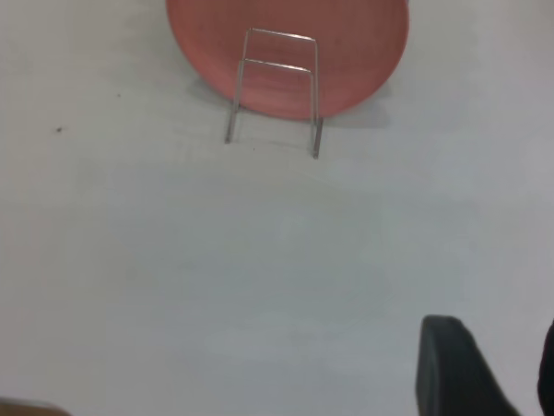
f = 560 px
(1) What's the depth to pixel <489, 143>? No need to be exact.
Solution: About 55 centimeters.
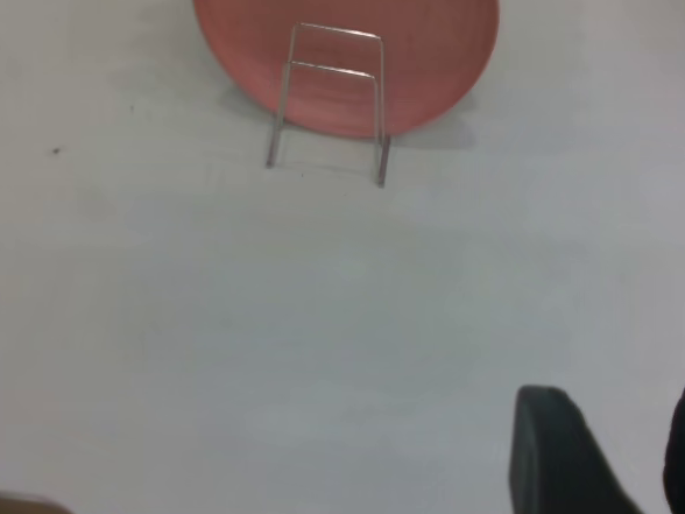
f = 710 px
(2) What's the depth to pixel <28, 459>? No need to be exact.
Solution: About 41 centimeters.
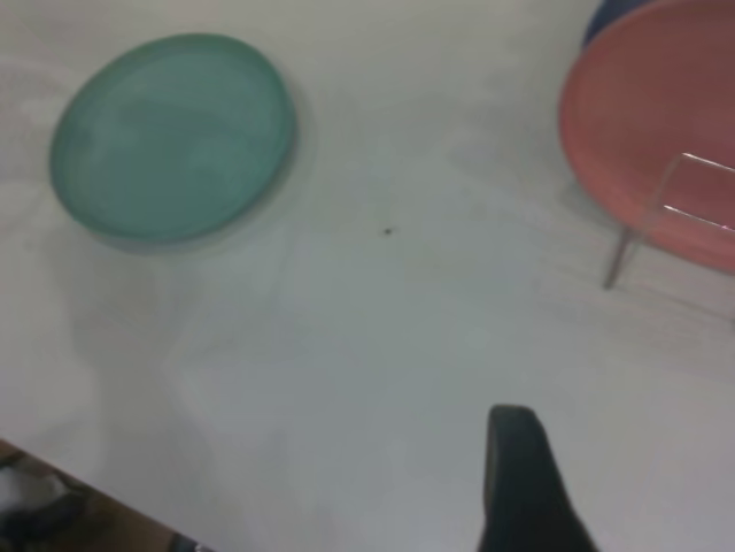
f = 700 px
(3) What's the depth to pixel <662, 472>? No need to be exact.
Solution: About 40 centimeters.
